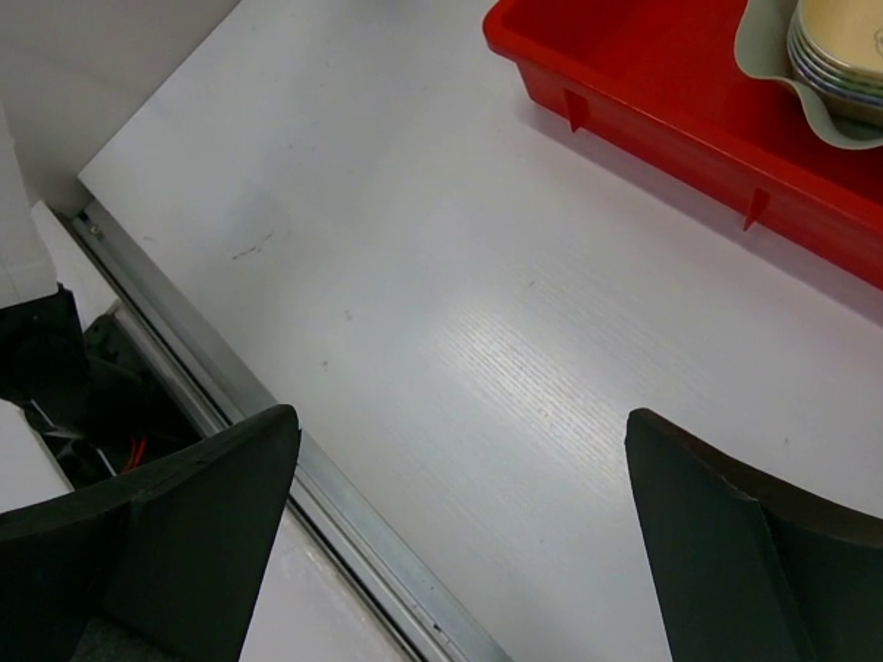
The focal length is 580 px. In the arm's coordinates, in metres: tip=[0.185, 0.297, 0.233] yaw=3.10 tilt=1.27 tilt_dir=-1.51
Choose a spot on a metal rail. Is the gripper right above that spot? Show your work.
Metal rail: at (368, 544)
Spot straight below the gripper: (589, 511)
Offset right in the image ≈ -0.144 m
Offset up in the image ≈ -0.017 m
Image right, in the arm's axes = (cos(yaw), sin(yaw)) = (cos(3.10), sin(3.10)) = (-0.999, 0.042)
Image up, in the arm's axes = (-sin(yaw), cos(yaw)) = (-0.042, -0.999)
Move = offset right × image right + offset up × image up = -0.144 × (-0.999, 0.042) + (-0.017) × (-0.042, -0.999) = (0.145, 0.011) m
Target = tip + move = (0.185, 0.297) + (0.145, 0.011) = (0.330, 0.308) m
Length of the move = √(0.145² + 0.011²) = 0.145 m
Lined up (within 0.02 m)? 0.145 ≥ 0.02, so no
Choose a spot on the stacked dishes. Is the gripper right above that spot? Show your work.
Stacked dishes: at (879, 35)
Spot straight below the gripper: (589, 511)
Offset right in the image ≈ 0.198 m
Offset up in the image ≈ 0.268 m
Image right, in the arm's axes = (cos(yaw), sin(yaw)) = (cos(3.10), sin(3.10)) = (-0.999, 0.042)
Image up, in the arm's axes = (-sin(yaw), cos(yaw)) = (-0.042, -0.999)
Move = offset right × image right + offset up × image up = 0.198 × (-0.999, 0.042) + 0.268 × (-0.042, -0.999) = (-0.209, -0.259) m
Target = tip + move = (0.185, 0.297) + (-0.209, -0.259) = (-0.024, 0.038) m
Length of the move = √((-0.209)² + (-0.259)²) = 0.333 m
Lined up (within 0.02 m)? 0.333 ≥ 0.02, so no
